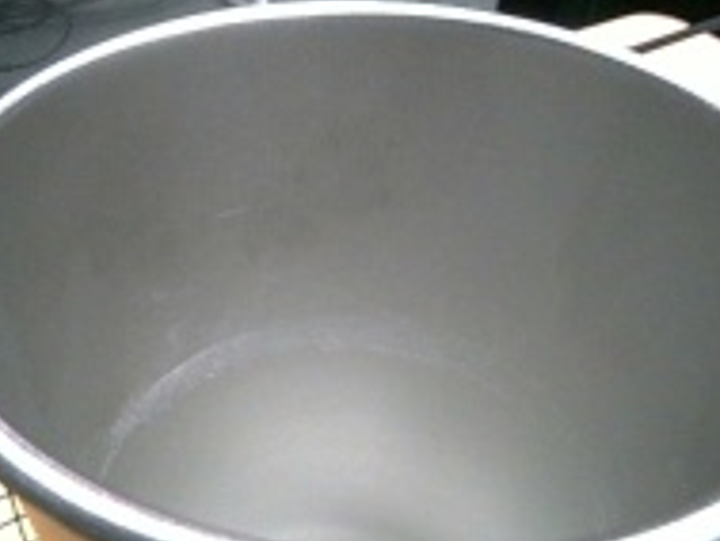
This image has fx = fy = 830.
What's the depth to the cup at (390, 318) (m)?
0.129 metres.

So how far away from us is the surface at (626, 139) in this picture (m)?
0.098 metres.

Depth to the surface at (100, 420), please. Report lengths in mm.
103 millimetres.

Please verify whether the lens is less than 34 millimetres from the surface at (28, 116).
No.

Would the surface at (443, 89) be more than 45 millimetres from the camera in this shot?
Yes.

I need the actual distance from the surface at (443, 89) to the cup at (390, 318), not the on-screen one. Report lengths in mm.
38 millimetres.

